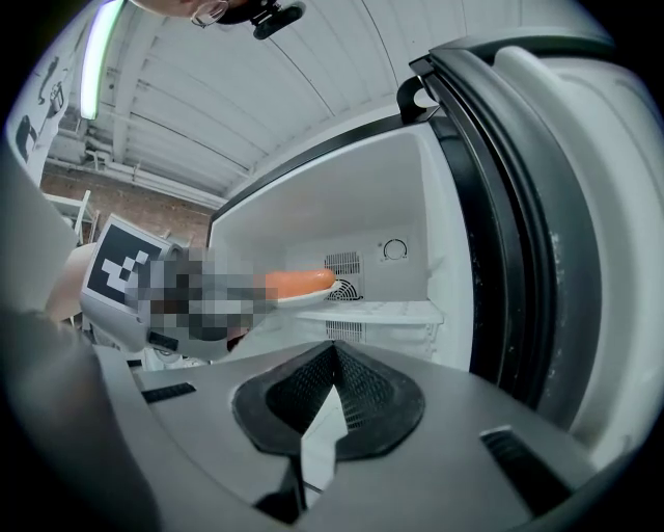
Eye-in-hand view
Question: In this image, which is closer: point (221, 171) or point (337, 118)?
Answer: Point (337, 118)

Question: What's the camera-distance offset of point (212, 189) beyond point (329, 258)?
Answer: Approx. 1.94 m

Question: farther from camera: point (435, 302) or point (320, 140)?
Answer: Point (320, 140)

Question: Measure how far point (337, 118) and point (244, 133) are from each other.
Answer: Approx. 1.11 m

